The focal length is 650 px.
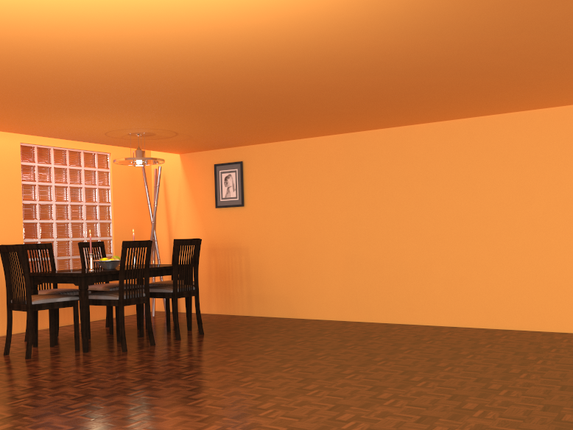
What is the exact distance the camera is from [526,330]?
201 inches

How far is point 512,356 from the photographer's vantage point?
161 inches

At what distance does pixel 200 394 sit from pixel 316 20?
1908 millimetres

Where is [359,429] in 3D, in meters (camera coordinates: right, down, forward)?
(0.30, 0.88, 2.66)

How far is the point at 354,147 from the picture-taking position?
595 centimetres

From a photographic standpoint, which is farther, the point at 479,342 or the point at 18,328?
the point at 18,328

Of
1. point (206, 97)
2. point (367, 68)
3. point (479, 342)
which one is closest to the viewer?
point (367, 68)

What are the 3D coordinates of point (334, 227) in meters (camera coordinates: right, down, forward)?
(0.44, 0.12, 6.04)

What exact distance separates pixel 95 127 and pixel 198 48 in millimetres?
2332

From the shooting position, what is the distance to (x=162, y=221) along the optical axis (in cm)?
720

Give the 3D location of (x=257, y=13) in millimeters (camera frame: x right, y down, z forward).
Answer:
(-119, -820, 2694)

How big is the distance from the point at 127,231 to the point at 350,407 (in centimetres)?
447

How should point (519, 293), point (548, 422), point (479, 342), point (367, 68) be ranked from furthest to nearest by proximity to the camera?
1. point (519, 293)
2. point (479, 342)
3. point (367, 68)
4. point (548, 422)

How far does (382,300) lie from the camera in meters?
5.78

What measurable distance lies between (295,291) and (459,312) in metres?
1.59

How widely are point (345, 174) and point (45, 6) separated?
3.79m

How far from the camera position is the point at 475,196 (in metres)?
5.36

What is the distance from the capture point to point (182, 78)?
3727mm

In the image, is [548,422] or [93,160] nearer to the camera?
[548,422]

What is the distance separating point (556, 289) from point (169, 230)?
3989mm

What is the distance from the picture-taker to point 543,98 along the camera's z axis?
15.4 ft

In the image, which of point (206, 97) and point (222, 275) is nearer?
point (206, 97)

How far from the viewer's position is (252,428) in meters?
2.70
